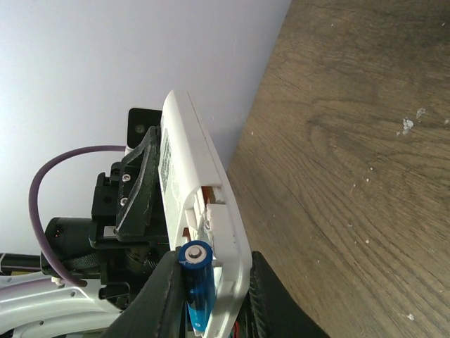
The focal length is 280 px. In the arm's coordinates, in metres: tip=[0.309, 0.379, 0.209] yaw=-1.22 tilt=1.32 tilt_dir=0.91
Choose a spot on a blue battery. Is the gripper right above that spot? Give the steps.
Blue battery: pixel (195, 253)
Going straight down, the gripper lands: right of the image
Gap right in the image ≈ 0.007 m, ignoring height (the point only appears left of the landing spot because of the viewpoint)
Gap up in the image ≈ 0.002 m
Image right, in the arm's axes = (cos(yaw), sin(yaw)) = (cos(-1.22), sin(-1.22)) = (0.344, -0.939)
Image up, in the arm's axes = (-sin(yaw), cos(yaw)) = (0.939, 0.344)
Move = gap right × image right + gap up × image up = 0.007 × (0.344, -0.939) + 0.002 × (0.939, 0.344) = (0.004, -0.006) m
Goal = tip + move = (0.309, 0.379) + (0.004, -0.006) = (0.313, 0.373) m
Length of the move = √(0.004² + (-0.006)²) = 0.007 m
Lined up (within 0.02 m)? 0.007 < 0.02, so yes
